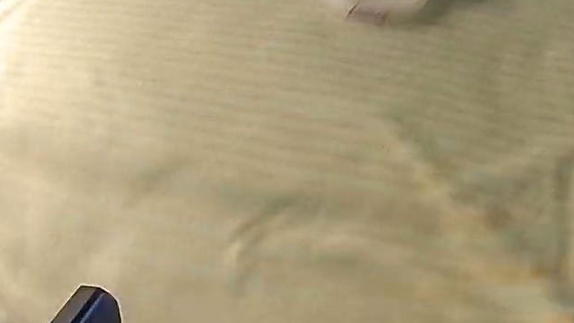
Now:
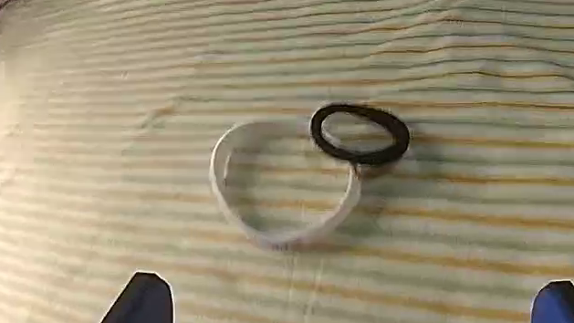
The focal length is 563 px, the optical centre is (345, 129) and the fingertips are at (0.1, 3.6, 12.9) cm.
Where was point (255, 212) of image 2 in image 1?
out of view
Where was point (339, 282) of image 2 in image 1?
[415, 44]
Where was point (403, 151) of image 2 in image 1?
out of view
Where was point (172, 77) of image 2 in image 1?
out of view
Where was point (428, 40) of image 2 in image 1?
out of view
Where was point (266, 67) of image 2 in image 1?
out of view
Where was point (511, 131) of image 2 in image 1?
out of view
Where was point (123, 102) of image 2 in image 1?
out of view
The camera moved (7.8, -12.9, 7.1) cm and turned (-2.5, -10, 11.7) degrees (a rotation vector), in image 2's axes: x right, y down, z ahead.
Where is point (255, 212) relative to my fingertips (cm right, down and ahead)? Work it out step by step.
In image 1: out of view, so can't triangulate
Depth: about 24.4 cm
Right of the camera = (x - centre x) * depth / focal length = (255 - 345) * 24.4 / 563 = -3.9 cm
Down from the camera = (y - centre y) * depth / focal length = (212 - 129) * 24.4 / 563 = 3.6 cm
Offset = (right, down, depth) - fingertips = (-3.9, 3.6, 24.4) - (0.1, 3.6, 12.9) = (-4.0, 0.0, 11.5) cm
Is that point where the fingertips would close? no
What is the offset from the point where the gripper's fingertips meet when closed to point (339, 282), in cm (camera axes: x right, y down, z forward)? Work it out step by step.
In image 1: (415, 44)
Lens distortion: small
With the camera's turn undone = (415, 44) rotated by (2.5, 10, -11.7) degrees = (496, -8)
Shift in y = -8 - 282 = -290 px
Pixels from centre = -8 - 129 = -137 px
Depth = (focal length * move down - pixels from centre * move ahead) / shift = (563 * (-12.9) - (-137) * 7.1) / (-290) = (-7262.7 - (-972.7)) / (-290) = -6290 / (-290) = 21.7 cm
Right of the camera = (x - centre x) * depth / focal length = (339 - 345) * 21.7 / 563 = -0.2 cm
Down from the camera = (y - centre y) * depth / focal length = (282 - 129) * 21.7 / 563 = 5.9 cm
Offset = (right, down, depth) - fingertips = (-0.2, 5.9, 21.7) - (0.1, 3.6, 12.9) = (-0.3, 2.3, 8.8) cm
Is that point where the fingertips would close? no
